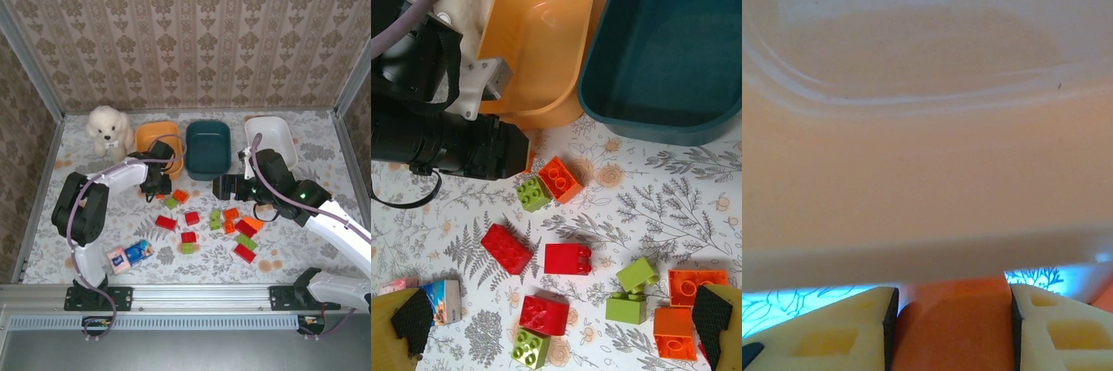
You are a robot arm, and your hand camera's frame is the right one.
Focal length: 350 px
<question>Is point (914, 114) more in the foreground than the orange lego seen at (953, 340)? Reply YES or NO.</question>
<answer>NO.</answer>
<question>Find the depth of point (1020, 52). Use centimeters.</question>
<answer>9.1 cm.</answer>
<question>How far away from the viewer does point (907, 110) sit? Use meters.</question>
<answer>0.095 m.</answer>
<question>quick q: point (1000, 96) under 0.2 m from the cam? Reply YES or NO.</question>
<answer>YES.</answer>
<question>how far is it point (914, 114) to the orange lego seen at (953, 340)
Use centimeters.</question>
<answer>5.6 cm.</answer>
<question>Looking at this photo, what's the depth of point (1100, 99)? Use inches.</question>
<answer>3.5 in.</answer>
